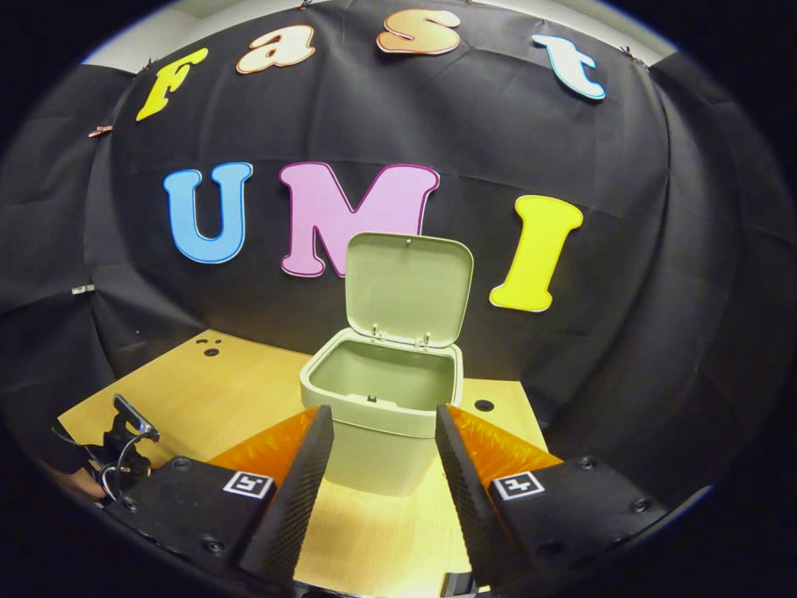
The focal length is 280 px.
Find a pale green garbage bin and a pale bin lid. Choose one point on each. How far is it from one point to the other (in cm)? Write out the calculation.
Pale green garbage bin: at (383, 372), depth: about 50.8 cm
Pale bin lid: at (406, 270), depth: about 41.1 cm
Difference in the image plane: about 21.1 cm
Depth difference = 50.8 - 41.1 = 9.7 cm
Straight-line distance = sqrt(difference in the image plane^2 + depth difference^2) = sqrt(21.1^2 + 9.7^2) = 23.2 cm
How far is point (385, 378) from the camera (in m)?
0.511
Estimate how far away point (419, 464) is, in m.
0.300
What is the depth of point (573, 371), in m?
0.629
